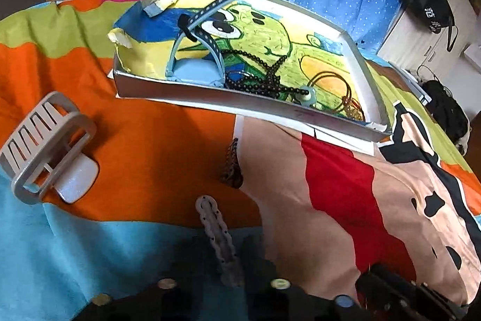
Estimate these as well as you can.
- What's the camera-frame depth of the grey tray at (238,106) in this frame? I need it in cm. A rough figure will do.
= 20
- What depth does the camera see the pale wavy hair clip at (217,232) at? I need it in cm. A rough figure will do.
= 12
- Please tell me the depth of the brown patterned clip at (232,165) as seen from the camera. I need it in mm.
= 165
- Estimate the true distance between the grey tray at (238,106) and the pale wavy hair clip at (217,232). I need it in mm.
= 133
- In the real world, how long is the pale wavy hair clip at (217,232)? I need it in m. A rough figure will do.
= 0.06
